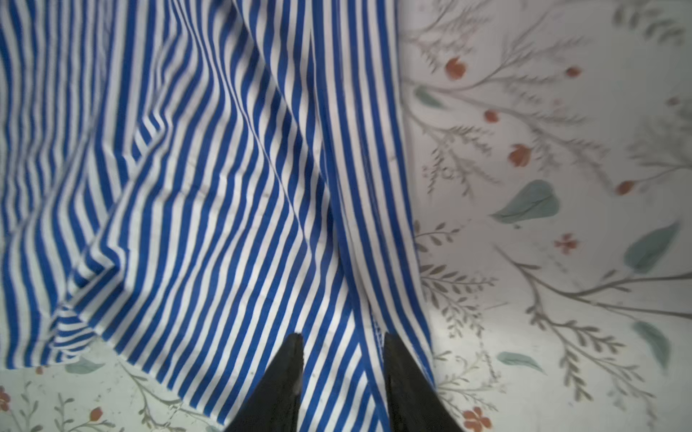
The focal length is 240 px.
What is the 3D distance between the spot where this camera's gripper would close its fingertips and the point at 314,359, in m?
0.06

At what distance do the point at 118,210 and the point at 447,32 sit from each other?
21.7cm

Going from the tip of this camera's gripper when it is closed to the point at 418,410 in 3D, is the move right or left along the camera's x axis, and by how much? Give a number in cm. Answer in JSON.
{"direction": "right", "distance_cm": 1.9}

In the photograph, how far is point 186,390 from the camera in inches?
6.09

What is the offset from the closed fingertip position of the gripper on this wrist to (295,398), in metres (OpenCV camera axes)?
(-0.016, 0.009, -0.012)

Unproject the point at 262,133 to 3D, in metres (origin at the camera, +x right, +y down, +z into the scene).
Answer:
(-0.045, -0.040, 0.135)

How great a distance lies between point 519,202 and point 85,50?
28.1 cm

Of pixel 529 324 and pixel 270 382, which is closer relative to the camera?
pixel 270 382

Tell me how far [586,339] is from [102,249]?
0.28 metres

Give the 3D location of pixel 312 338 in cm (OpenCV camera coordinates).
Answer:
(-1.8, 7.1, 14.2)

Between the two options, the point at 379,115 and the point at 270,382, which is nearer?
the point at 270,382

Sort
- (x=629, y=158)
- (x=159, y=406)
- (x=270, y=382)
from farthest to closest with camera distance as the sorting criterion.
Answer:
(x=159, y=406) > (x=629, y=158) > (x=270, y=382)

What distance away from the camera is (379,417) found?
0.455 feet

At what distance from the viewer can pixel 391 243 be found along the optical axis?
5.33 inches

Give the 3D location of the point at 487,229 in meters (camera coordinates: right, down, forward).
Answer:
(0.078, 0.010, 0.131)

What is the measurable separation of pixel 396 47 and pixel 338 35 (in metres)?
0.03

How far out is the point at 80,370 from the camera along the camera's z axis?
16.5 cm

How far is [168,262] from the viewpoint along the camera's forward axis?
14.9 cm

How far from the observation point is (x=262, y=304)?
14.5cm

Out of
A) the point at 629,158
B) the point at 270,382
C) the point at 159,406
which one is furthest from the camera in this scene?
the point at 159,406

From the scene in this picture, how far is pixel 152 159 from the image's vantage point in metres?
0.14

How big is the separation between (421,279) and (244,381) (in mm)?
122

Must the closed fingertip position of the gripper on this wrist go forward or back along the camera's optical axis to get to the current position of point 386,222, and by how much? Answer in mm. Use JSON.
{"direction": "forward", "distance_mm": 40}

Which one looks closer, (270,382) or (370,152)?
(270,382)

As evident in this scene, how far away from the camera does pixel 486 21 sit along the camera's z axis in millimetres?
130

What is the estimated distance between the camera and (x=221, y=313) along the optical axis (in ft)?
0.49

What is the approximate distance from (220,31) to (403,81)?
10.7 cm
